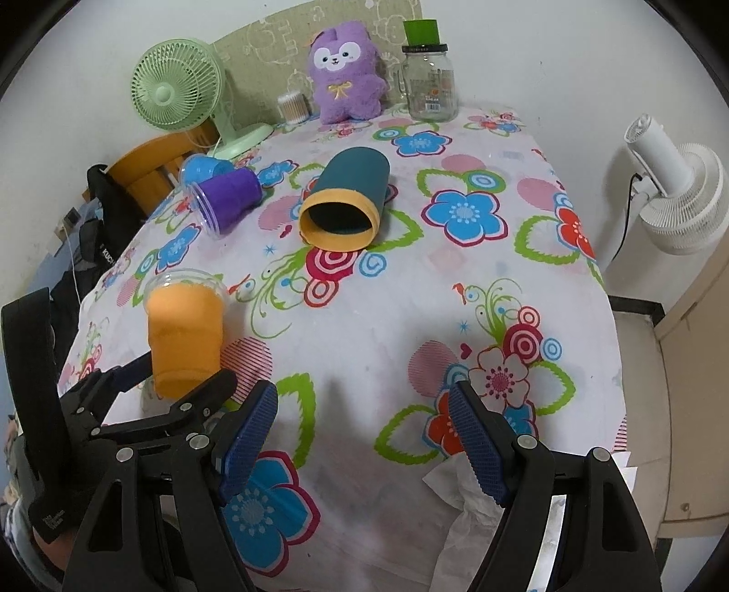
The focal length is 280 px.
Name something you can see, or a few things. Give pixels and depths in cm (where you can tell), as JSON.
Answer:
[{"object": "glass jar", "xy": [431, 84]}, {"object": "purple plush", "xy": [346, 73], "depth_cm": 36.2}]

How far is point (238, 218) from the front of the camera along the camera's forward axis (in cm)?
31.8

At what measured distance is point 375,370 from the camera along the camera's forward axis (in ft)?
0.582

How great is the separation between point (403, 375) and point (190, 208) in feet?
1.460

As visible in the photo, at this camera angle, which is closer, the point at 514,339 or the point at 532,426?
the point at 532,426

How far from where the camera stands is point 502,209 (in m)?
0.234

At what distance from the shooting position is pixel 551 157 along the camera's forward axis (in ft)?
1.523

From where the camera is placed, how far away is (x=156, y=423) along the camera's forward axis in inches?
4.16

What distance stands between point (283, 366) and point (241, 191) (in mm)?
223

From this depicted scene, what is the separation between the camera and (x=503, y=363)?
16.0cm

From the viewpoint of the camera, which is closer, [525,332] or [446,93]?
[525,332]

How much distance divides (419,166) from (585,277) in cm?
22.3

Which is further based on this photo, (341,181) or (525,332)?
(341,181)

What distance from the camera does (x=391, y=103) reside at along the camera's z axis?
0.460 m

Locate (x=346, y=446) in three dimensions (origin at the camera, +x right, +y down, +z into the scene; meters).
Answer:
(-0.009, 0.081, 0.154)

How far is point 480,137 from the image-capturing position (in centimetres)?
32.6

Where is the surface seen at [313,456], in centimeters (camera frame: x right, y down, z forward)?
(-3.0, 8.9, 15.4)

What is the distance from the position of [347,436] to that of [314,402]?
0.105 ft
